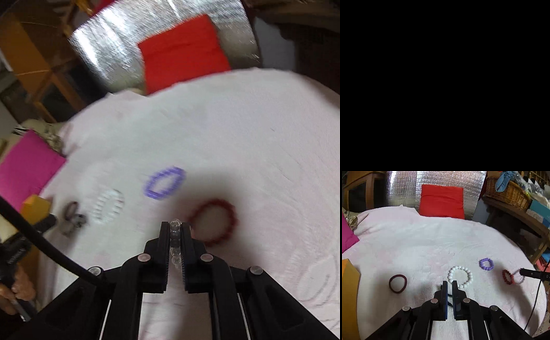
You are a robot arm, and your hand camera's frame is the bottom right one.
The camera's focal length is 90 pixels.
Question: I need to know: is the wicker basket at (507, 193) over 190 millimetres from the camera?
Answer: Yes

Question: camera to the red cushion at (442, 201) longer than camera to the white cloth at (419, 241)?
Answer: Yes

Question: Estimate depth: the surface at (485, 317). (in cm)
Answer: The camera is 6.0 centimetres from the surface at (485, 317).

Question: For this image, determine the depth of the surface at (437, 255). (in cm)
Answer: 26.8 centimetres or so.

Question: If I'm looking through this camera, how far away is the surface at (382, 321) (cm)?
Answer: 10.5 centimetres, roughly.

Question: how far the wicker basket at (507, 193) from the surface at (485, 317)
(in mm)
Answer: Looks like 802 millimetres.

